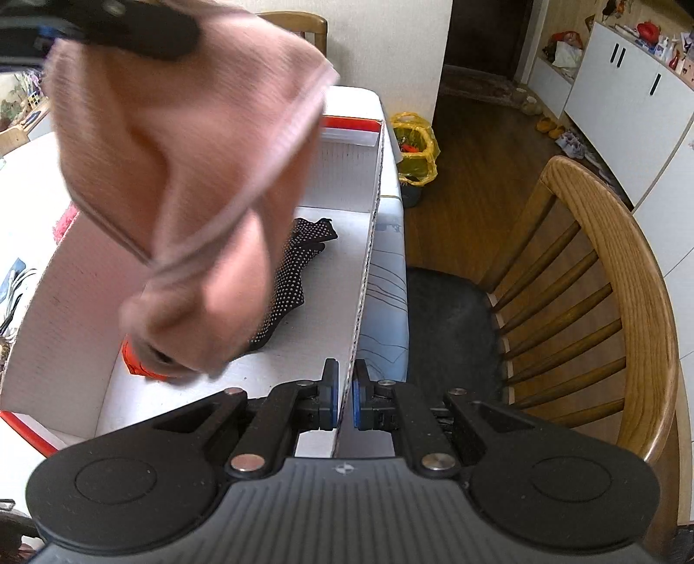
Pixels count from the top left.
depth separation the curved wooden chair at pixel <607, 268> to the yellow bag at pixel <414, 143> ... 90.4 cm
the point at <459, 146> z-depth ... 160.7 cm
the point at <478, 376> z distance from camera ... 54.3 cm
